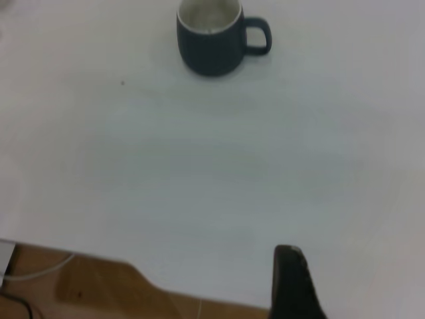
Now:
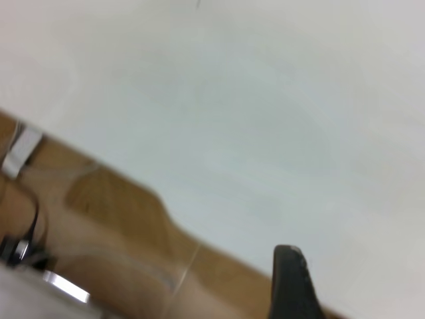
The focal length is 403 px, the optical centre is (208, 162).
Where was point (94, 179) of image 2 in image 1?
[79, 265]
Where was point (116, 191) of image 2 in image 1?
[104, 271]
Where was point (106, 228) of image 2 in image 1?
[105, 312]
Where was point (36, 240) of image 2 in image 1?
out of view
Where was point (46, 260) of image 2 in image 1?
out of view
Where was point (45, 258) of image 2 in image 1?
out of view
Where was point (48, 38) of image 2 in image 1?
out of view
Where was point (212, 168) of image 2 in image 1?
[175, 222]
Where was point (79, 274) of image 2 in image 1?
out of view
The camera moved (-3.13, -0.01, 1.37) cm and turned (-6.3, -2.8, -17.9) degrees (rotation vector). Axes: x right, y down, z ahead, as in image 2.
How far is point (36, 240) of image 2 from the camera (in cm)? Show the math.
Same point in image 1: out of view, so can't triangulate
Depth: about 117.1 cm
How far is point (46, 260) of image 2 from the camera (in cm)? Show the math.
Same point in image 1: out of view, so can't triangulate
Depth: about 115.0 cm
